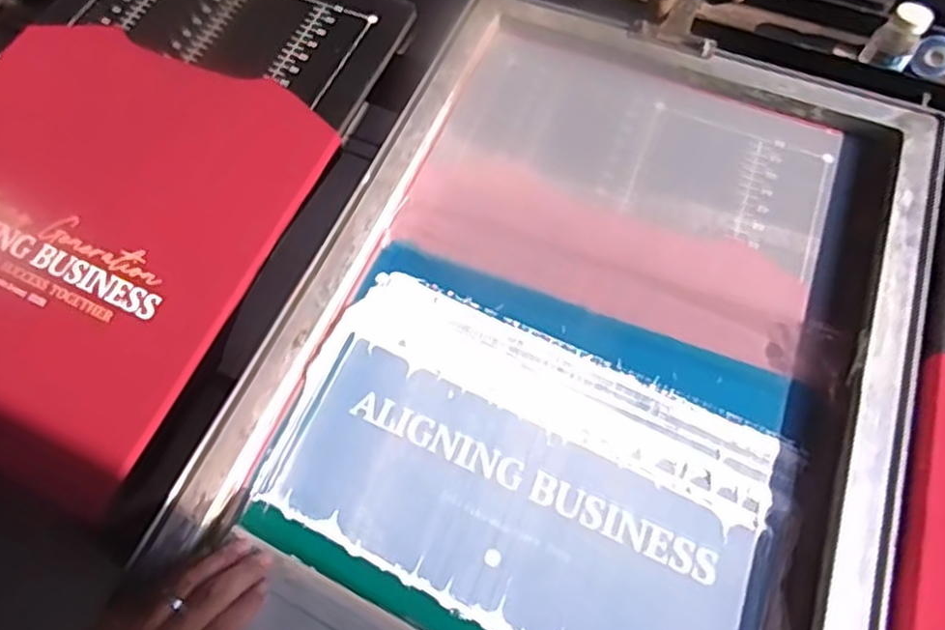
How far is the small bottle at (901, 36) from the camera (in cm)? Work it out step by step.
Edges: (920, 3), (877, 68)
Physical size ≈ 7.7 cm
Size in pixels = √((920 − 877)² + (68 − 3)²) = 78 px
Focal length ≈ 720 px
Depth = focal length × physical size ÷ size in pixels = 720 × 7.7 ÷ 78 = 71.1 cm
